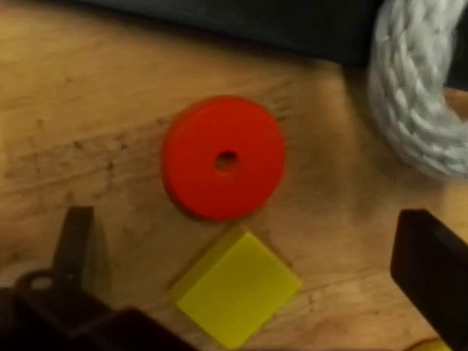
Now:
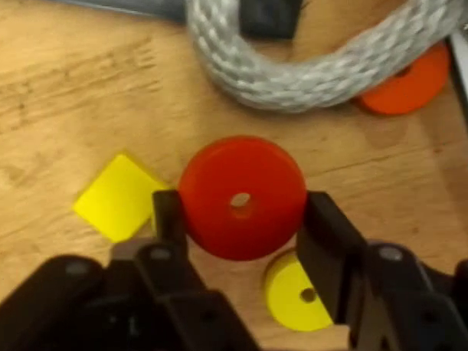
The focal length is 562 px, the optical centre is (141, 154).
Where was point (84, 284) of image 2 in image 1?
on the gripper
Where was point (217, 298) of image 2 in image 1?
on the gripper
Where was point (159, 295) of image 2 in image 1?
on the gripper
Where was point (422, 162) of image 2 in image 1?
out of view
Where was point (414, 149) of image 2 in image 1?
out of view
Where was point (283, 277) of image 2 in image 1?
out of view
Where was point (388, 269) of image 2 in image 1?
on the gripper
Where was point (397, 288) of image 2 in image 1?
on the gripper
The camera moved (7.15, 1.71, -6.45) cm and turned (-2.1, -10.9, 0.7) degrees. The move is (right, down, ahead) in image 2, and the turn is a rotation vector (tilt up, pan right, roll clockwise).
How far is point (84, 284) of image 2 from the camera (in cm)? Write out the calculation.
Same point in image 1: it moves with the camera, so can't triangulate
Depth ≈ 11.3 cm
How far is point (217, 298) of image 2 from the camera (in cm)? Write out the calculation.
Same point in image 1: it moves with the camera, so can't triangulate
Depth ≈ 10.2 cm
